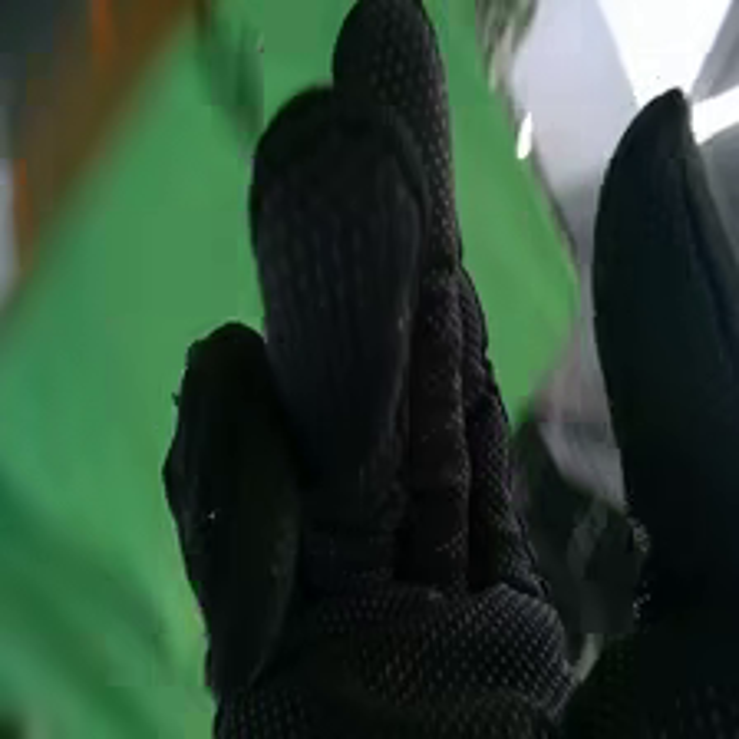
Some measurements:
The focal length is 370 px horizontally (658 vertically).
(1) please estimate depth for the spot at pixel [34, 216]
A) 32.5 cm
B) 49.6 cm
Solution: A)
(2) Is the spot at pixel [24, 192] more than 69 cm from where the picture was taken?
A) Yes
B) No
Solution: B)
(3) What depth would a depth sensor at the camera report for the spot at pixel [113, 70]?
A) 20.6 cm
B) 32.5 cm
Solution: B)
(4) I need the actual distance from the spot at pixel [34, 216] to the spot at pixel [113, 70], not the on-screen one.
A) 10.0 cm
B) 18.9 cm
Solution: A)
